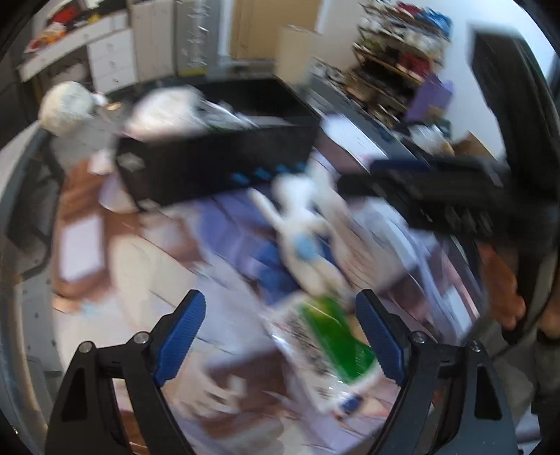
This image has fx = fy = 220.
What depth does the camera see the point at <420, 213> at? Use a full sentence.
The point at <420, 213> lies at roughly 0.083 metres from the camera.

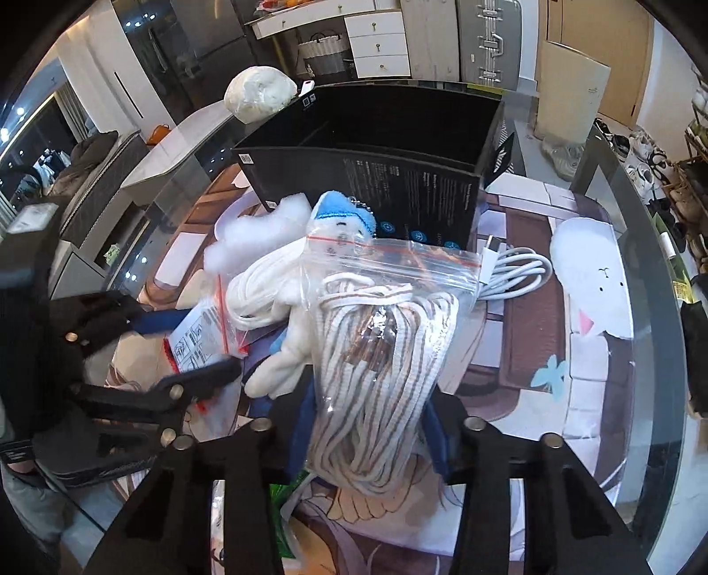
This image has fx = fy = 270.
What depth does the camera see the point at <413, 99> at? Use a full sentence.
The point at <413, 99> lies at roughly 0.173 metres from the camera.

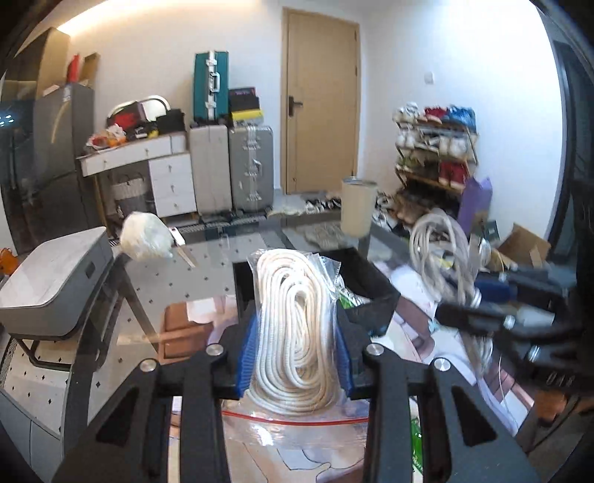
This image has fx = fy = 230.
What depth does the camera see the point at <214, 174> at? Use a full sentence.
The point at <214, 174> lies at roughly 1.610 metres from the camera.

